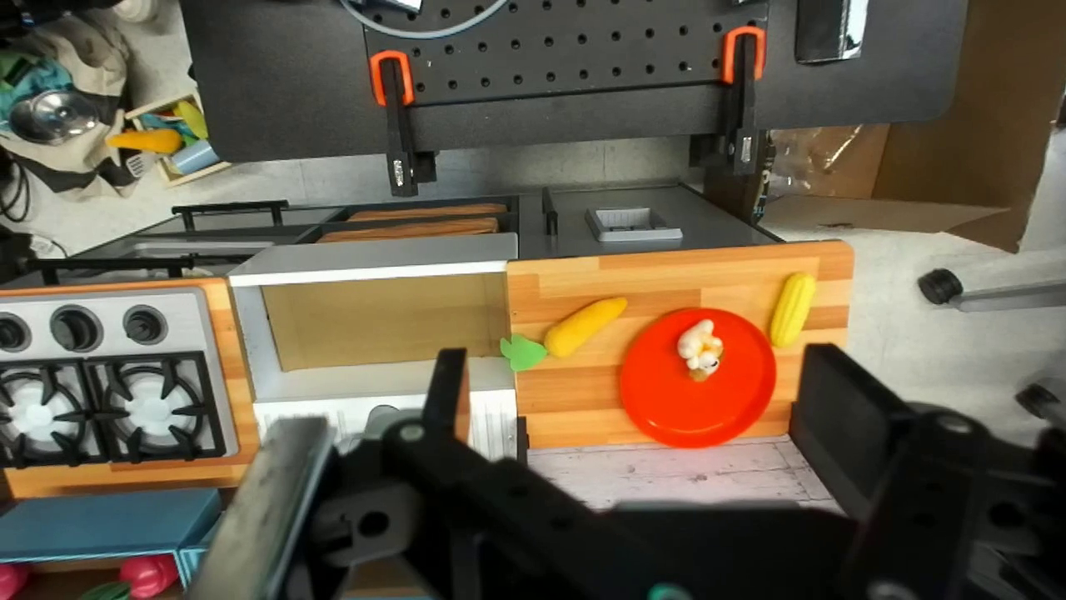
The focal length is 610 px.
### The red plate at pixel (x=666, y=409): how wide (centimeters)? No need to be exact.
18

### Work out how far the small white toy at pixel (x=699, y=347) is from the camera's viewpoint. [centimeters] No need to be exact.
68

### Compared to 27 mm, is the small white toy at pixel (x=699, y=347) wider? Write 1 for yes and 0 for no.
1

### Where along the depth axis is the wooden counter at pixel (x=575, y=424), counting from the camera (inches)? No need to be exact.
30

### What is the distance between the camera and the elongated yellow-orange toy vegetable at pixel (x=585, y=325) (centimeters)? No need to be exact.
71

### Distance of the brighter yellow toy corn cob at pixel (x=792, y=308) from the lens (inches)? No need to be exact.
27

